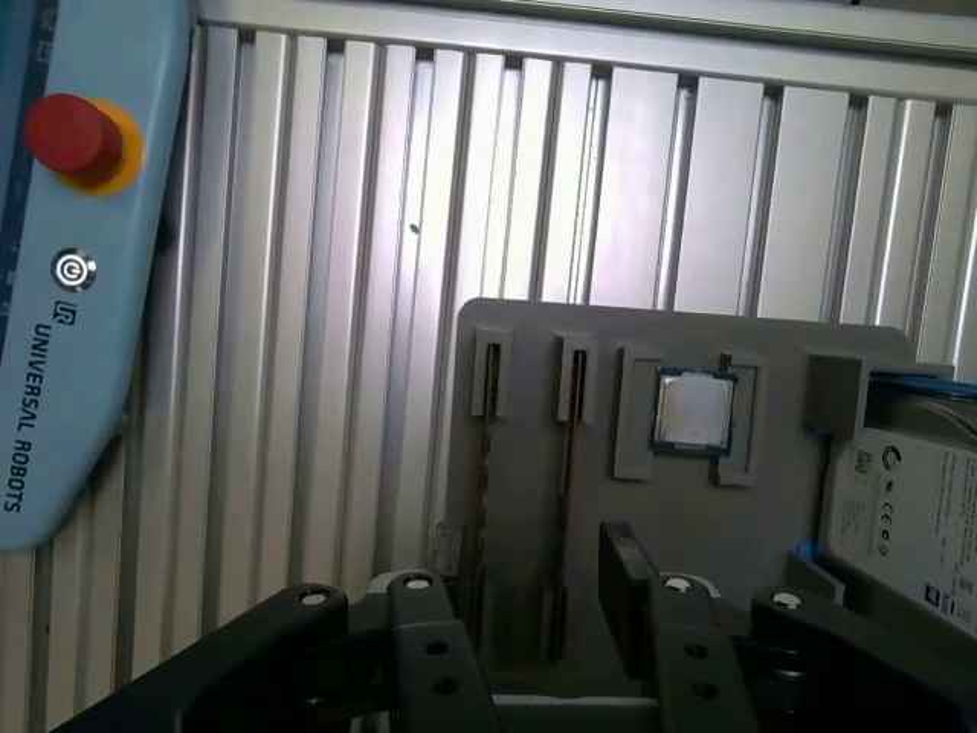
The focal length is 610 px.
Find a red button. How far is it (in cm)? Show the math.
Pixel: (72, 136)
Endpoints: (58, 171), (91, 104)
Span in pixels = sqrt((91 - 58)**2 + (171 - 104)**2) = 75 px
Real span ~ 2.7 cm
Distance from the camera = focal length * real span / span in pixels = 610 * 2.7 / 75 = 22.0 cm
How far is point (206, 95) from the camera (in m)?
0.267
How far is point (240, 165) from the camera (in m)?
0.270
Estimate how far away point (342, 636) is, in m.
0.103
